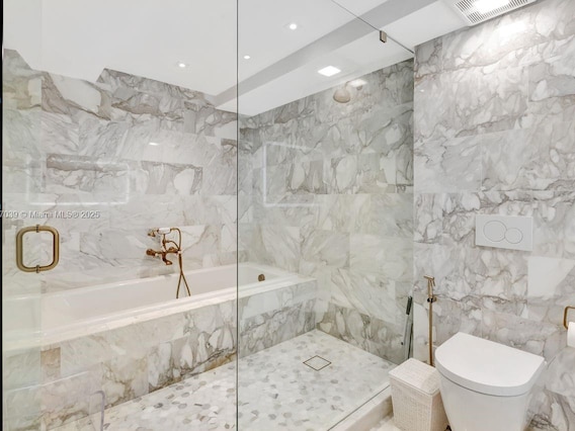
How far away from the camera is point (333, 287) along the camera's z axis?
7.30ft

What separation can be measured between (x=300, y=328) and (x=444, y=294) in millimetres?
981

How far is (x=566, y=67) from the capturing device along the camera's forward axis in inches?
60.3

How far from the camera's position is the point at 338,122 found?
7.01 feet

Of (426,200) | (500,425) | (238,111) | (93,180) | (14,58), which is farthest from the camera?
(93,180)

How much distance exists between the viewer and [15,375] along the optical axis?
96 centimetres

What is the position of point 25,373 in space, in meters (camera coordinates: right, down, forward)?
(-0.82, 0.50, 1.02)

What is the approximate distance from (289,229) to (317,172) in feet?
1.40

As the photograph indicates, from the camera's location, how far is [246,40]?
174cm

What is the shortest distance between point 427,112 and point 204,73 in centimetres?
192

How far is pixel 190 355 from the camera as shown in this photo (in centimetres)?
217

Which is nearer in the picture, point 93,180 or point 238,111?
point 238,111

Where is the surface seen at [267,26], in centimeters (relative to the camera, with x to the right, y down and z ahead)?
(-12, -114, 189)

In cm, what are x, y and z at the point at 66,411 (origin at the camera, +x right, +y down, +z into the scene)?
(-118, 104, 172)

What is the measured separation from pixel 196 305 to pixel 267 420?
874 mm

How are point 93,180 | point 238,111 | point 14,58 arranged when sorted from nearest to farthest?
point 14,58
point 238,111
point 93,180

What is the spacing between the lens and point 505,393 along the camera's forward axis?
129 centimetres

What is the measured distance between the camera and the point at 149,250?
3.01 m

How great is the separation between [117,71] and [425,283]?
3.08 m

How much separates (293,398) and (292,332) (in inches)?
14.9

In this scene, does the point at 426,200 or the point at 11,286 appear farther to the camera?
the point at 426,200

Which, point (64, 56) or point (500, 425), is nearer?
point (500, 425)

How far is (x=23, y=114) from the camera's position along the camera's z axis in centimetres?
97
